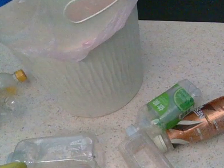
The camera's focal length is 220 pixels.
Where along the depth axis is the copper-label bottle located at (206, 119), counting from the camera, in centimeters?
36.8 cm

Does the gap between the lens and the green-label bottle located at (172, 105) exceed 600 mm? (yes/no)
no

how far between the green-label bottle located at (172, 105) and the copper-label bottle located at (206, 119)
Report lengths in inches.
2.6 in

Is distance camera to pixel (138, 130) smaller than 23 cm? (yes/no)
no

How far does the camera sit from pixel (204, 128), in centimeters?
36.7 cm

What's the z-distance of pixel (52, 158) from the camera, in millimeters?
365 mm

